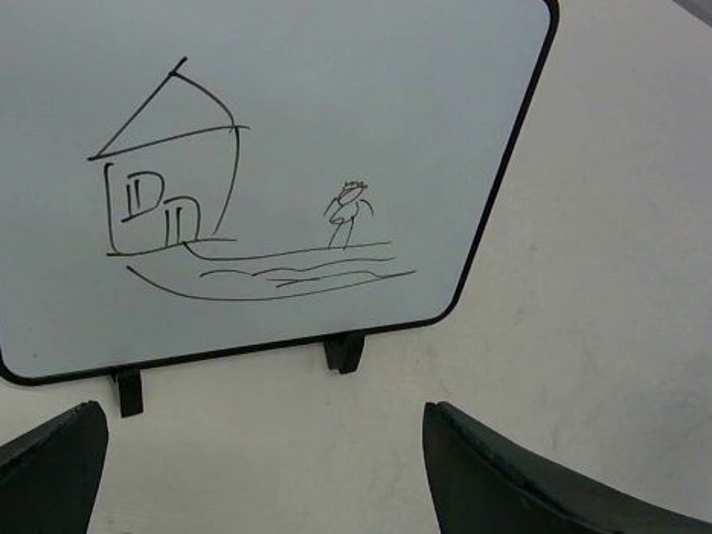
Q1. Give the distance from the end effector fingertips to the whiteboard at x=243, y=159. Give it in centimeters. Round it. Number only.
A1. 18

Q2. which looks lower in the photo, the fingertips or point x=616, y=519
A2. point x=616, y=519

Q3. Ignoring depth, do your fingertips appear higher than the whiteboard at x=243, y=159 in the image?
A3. no

